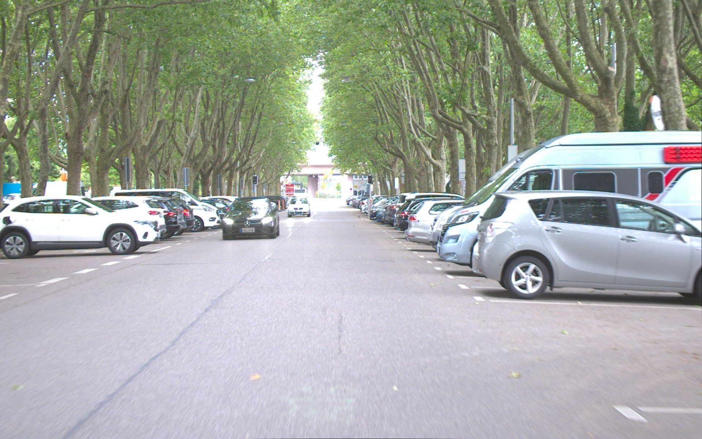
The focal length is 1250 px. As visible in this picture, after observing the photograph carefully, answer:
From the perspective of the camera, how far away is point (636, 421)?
870cm

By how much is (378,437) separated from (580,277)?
10.6 m

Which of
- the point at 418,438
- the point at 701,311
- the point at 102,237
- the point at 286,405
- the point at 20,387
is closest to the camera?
the point at 418,438

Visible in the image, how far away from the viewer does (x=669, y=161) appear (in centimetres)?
2282

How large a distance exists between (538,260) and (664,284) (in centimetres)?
186

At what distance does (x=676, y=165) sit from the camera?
22825 millimetres

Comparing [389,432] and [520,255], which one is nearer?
[389,432]

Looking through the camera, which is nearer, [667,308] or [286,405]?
[286,405]

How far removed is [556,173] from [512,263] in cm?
523

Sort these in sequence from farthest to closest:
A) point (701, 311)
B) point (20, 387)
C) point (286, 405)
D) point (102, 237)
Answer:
point (102, 237) → point (701, 311) → point (20, 387) → point (286, 405)

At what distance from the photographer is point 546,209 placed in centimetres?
1836

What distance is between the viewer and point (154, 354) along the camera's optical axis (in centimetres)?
1211

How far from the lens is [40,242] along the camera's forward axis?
32.6 meters

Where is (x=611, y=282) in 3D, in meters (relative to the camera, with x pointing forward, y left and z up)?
(18.10, -3.80, -0.97)

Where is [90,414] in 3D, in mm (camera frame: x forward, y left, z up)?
(8752, 1800, -1384)

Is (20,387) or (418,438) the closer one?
(418,438)

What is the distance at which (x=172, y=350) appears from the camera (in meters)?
12.3

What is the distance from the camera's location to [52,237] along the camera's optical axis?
107 ft

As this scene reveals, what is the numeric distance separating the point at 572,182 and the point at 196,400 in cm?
1449

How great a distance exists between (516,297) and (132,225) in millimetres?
16540

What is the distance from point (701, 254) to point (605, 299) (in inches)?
63.4

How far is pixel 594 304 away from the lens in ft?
59.4

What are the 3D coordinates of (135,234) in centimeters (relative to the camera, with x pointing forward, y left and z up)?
(3263, 554, -49)
